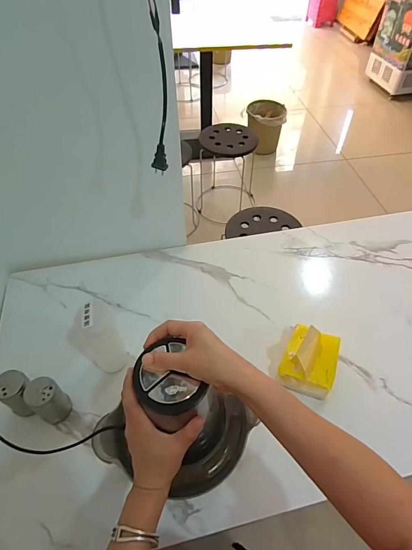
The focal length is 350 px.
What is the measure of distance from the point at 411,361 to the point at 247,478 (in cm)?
39.2

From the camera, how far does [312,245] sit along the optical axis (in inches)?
34.96

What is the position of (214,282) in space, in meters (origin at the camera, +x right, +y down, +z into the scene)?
(0.021, 0.016, 0.809)

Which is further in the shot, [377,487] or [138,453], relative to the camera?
[138,453]

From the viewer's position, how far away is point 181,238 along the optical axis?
87.5 cm

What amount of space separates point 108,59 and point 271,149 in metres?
1.862

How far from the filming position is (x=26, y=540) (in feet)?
1.723

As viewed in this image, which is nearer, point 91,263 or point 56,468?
point 56,468

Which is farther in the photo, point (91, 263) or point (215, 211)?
point (215, 211)

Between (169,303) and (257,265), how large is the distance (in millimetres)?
232

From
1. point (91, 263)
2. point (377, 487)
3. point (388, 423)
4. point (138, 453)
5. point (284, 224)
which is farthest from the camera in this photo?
point (284, 224)

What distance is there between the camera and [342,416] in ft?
2.053

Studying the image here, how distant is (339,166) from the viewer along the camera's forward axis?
2243 mm

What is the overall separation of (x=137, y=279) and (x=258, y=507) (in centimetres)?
51.3

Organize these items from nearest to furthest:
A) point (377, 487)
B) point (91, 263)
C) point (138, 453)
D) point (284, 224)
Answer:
1. point (377, 487)
2. point (138, 453)
3. point (91, 263)
4. point (284, 224)

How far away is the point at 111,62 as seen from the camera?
570mm

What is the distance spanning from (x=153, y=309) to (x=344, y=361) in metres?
0.413

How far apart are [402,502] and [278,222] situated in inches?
45.39

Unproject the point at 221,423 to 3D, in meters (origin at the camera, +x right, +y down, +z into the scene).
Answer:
(0.021, 0.202, 0.480)

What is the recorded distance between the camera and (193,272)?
0.831m

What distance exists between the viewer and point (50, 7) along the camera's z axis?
50.9 cm

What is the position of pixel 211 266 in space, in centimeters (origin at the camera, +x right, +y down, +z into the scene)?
(1.3, -2.0, 83.8)

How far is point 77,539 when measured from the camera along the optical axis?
528mm
